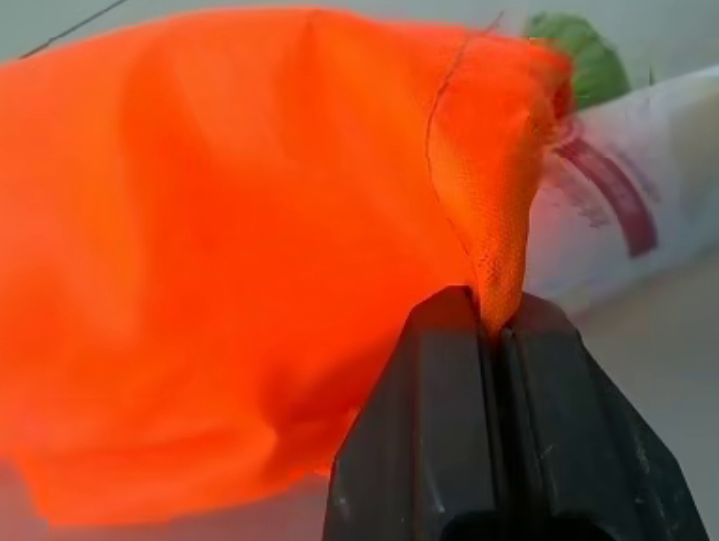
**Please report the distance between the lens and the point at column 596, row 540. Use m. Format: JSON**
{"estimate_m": 0.059}

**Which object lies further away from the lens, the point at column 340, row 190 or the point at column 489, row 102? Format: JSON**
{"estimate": "point at column 340, row 190"}

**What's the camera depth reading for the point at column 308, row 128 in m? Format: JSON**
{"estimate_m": 0.126}

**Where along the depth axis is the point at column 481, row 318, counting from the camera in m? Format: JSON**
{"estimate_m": 0.083}

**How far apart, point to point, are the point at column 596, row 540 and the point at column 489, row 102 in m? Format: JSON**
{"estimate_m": 0.059}

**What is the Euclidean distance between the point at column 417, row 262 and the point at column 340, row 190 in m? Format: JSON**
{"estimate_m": 0.020}

